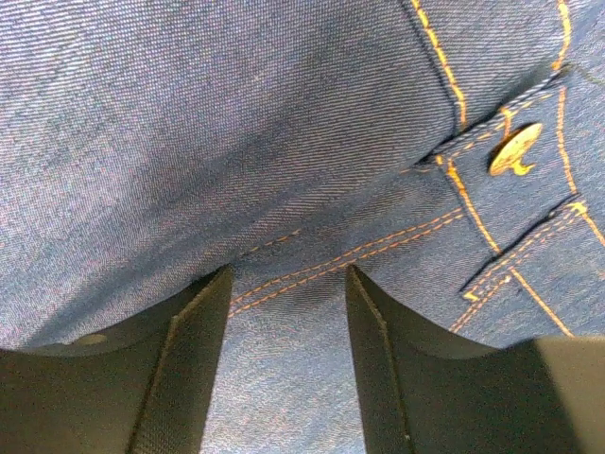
- Depth estimate for the brass button seen at (515,150), please. Answer in cm.
- roughly 13.3 cm
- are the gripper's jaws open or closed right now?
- the jaws are open, with a gap between them.
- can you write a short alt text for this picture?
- a close-up of a stitched garment with a metal button, seen between two dark gripper fingers.
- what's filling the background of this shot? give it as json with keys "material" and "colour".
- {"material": "denim fabric", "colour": "blue"}
- If I'm looking through this camera, how far away is the denim seen at (237,124) in cm?
- roughly 11.3 cm
- From where this photo was taken, how far away is pixel (580,275) in cm?
- roughly 18.1 cm
